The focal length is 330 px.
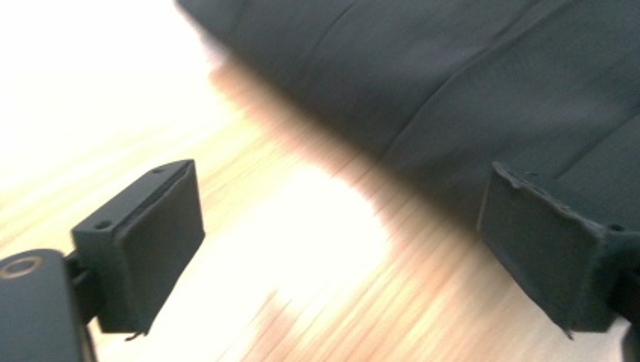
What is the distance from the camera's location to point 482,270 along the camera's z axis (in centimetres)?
14.9

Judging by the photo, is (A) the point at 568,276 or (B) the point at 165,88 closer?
(A) the point at 568,276

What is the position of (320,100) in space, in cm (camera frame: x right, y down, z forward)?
(0.0, -4.4, 17.7)

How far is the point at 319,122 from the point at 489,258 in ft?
0.371

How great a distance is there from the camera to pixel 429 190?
0.510 feet

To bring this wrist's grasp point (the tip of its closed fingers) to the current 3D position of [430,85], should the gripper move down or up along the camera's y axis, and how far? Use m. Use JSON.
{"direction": "up", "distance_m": 0.049}

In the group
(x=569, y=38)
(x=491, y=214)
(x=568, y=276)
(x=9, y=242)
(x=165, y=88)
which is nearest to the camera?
(x=568, y=276)

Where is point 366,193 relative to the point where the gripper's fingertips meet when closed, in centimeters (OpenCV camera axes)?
(1.4, -0.1, 5.6)

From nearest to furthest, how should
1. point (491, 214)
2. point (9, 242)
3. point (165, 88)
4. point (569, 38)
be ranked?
point (491, 214), point (569, 38), point (9, 242), point (165, 88)

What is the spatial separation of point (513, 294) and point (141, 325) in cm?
14.5

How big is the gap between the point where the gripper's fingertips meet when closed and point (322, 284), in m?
0.054

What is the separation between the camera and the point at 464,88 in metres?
0.134

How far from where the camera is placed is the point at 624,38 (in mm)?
113

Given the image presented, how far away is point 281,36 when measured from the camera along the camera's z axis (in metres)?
0.177

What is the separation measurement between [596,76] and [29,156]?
0.911 feet

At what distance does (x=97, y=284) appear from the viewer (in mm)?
65

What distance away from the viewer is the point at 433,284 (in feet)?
0.482

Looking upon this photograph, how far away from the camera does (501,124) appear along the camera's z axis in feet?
0.416

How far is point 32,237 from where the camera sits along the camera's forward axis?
0.164m

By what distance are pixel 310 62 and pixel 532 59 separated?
10.0cm

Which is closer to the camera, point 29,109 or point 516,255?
point 516,255

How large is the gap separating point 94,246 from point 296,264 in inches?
3.93

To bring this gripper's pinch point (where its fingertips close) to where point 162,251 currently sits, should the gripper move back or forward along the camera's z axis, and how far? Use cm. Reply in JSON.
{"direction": "back", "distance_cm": 3.6}

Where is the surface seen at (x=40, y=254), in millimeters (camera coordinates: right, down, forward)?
(-56, 14, 64)

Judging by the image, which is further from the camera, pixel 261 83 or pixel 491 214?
pixel 261 83

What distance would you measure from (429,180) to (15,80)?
26.9 centimetres

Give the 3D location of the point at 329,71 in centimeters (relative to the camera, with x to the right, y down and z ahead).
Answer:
(0.5, -5.6, 16.6)
